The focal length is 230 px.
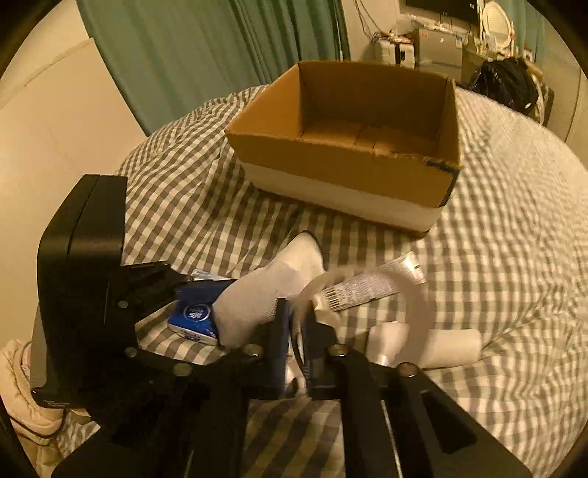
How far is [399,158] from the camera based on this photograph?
0.134m

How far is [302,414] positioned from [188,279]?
0.444ft

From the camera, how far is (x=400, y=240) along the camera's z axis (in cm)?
20.7

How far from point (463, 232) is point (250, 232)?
9.50 inches

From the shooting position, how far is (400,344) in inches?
5.71

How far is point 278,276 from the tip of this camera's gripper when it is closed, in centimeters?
3.7

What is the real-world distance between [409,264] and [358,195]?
8.2cm

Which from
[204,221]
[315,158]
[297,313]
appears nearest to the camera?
[297,313]

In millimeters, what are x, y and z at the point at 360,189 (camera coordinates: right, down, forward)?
(59, -44, 178)

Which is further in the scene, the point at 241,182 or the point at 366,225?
the point at 241,182

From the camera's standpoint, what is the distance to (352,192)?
0.186m

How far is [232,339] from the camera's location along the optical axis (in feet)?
0.559

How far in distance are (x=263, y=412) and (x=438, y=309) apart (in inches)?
6.46

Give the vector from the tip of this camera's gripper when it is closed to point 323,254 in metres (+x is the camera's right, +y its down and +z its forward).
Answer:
(0.031, -0.024, 0.085)

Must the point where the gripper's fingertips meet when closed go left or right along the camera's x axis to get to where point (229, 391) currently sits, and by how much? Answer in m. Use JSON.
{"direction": "left", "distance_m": 0.019}

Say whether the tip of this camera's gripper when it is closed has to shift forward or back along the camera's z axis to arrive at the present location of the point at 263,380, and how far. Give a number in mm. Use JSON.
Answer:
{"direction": "back", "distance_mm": 63}

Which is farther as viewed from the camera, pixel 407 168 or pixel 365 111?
pixel 365 111

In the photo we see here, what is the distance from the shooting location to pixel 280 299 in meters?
0.116

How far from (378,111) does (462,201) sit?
0.569 ft

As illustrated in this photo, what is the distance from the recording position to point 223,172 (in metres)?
0.294

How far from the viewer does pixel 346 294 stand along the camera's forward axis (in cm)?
19.0

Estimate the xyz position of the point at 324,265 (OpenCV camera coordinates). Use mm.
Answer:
(32, 21, 209)

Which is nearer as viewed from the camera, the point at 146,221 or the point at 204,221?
the point at 146,221

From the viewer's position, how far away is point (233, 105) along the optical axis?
1.292 feet

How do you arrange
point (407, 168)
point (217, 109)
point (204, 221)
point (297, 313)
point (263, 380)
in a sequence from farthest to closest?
point (217, 109), point (204, 221), point (407, 168), point (297, 313), point (263, 380)

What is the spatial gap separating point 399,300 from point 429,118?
25.5 centimetres

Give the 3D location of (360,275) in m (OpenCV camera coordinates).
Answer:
(0.064, 0.030, 0.196)
